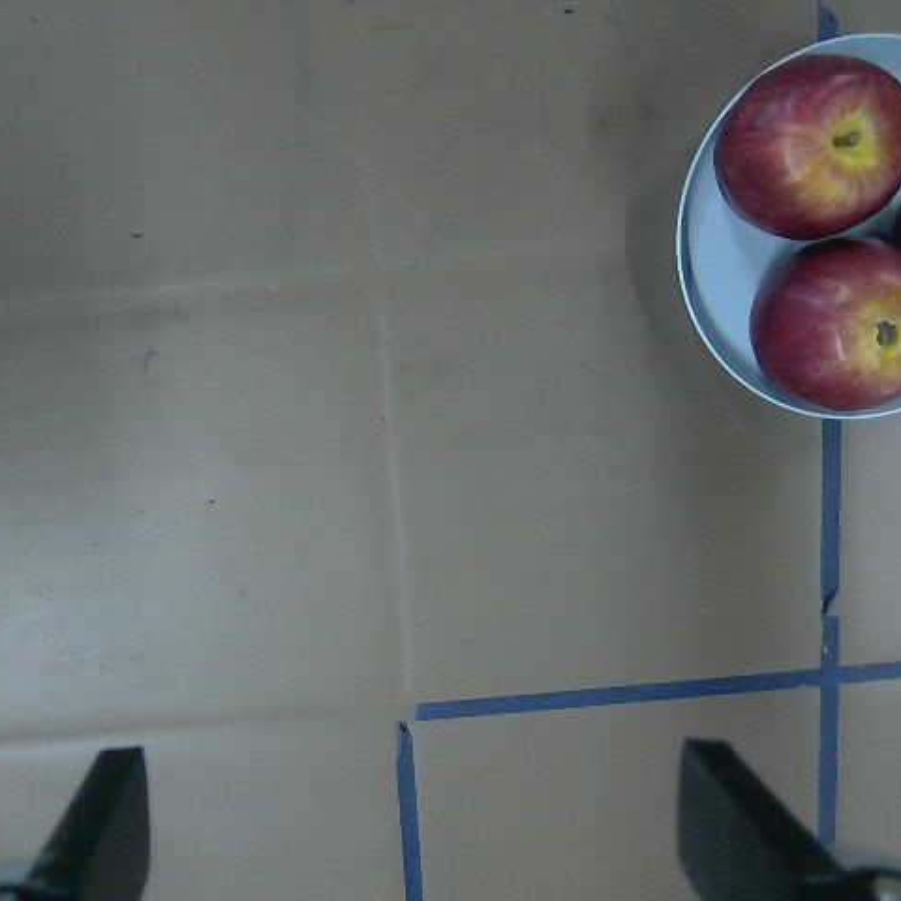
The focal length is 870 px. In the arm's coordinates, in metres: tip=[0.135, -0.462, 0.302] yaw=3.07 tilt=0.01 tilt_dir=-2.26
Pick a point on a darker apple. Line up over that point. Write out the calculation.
Darker apple: pixel (817, 139)
Spot straight below the gripper: (367, 510)
Error right in the picture ≈ 0.190 m
Error up in the picture ≈ 0.166 m
Picture right, in the arm's axes = (cos(yaw), sin(yaw)) = (cos(3.07), sin(3.07)) = (-0.997, 0.072)
Picture up, in the arm's axes = (-sin(yaw), cos(yaw)) = (-0.072, -0.997)
Move = error right * picture right + error up * picture up = 0.190 * (-0.997, 0.072) + 0.166 * (-0.072, -0.997) = (-0.201, -0.152) m
New position = tip + move = (0.135, -0.462) + (-0.201, -0.152) = (-0.066, -0.614) m
Distance to move = sqrt((-0.201)^2 + (-0.152)^2) = 0.252 m
Lined up already (within 0.02 m)? 0.252 >= 0.02, so no
